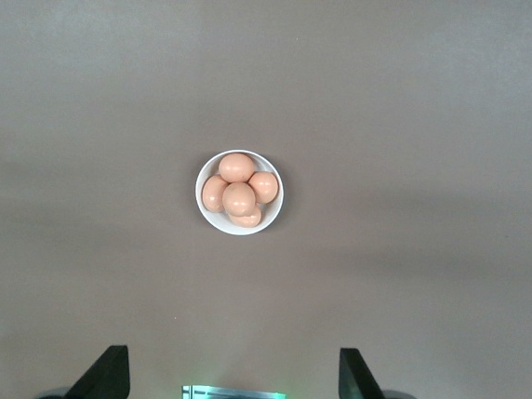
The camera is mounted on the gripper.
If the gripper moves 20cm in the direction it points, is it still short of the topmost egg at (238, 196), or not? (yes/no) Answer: Yes
